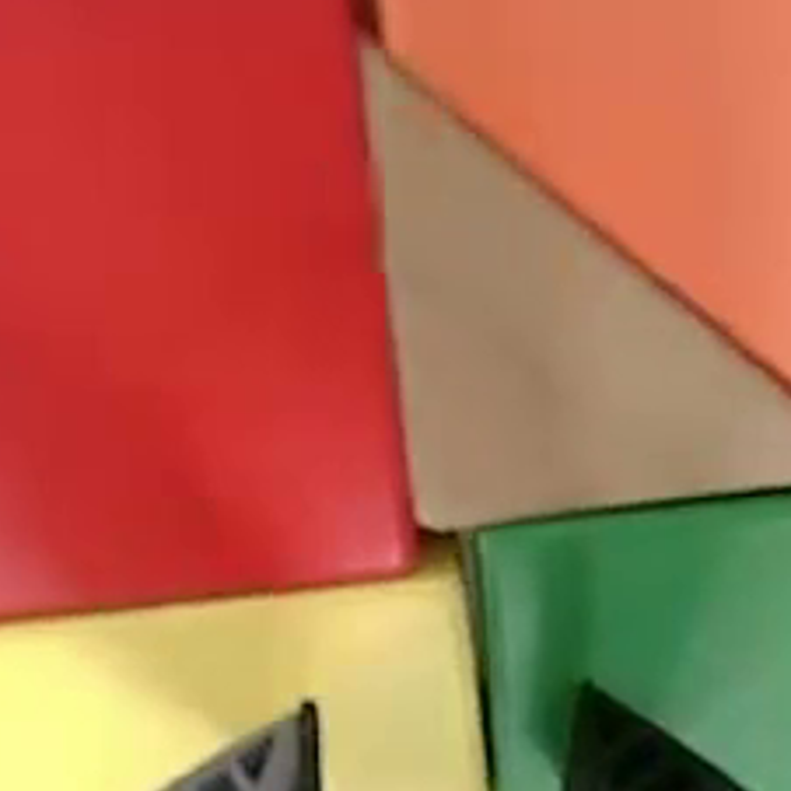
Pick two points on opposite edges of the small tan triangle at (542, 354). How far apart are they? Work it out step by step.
Real size ≈ 2.6 cm
Opposite edges: (417, 506), (625, 255)
Size in pixels = sqrt((625 - 417)^2 + (506 - 255)^2) = 326 px
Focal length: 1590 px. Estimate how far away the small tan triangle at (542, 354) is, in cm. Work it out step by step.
Distance = focal length * real size / size in pixels = 1590 * 2.6 / 326 = 12.7 cm
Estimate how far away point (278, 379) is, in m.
0.120
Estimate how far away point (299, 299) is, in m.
0.117
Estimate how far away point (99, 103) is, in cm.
11.0
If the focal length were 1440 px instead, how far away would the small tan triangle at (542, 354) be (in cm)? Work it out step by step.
Distance = focal length * real size / size in pixels = 1440 * 2.6 / 326 = 11.5 cm
